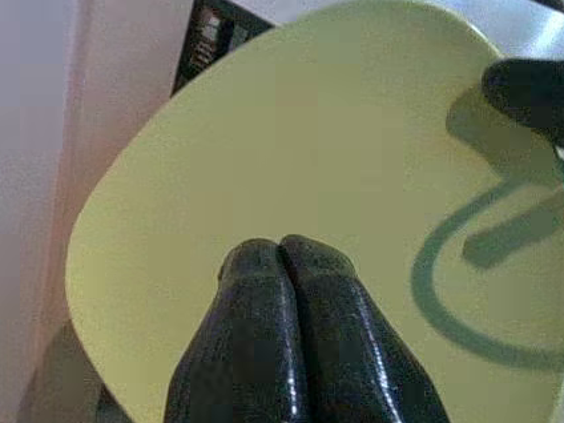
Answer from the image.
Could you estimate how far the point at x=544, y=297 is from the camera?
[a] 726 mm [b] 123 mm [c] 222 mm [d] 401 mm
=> [c] 222 mm
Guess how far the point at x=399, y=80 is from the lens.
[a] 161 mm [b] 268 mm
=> [b] 268 mm
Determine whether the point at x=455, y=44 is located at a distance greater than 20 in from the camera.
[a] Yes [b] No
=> [b] No
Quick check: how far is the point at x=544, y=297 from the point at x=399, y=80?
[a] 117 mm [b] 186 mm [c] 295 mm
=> [a] 117 mm
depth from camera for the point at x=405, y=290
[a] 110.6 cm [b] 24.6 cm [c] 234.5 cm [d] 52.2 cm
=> [b] 24.6 cm
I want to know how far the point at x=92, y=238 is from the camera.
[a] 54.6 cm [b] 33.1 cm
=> [b] 33.1 cm
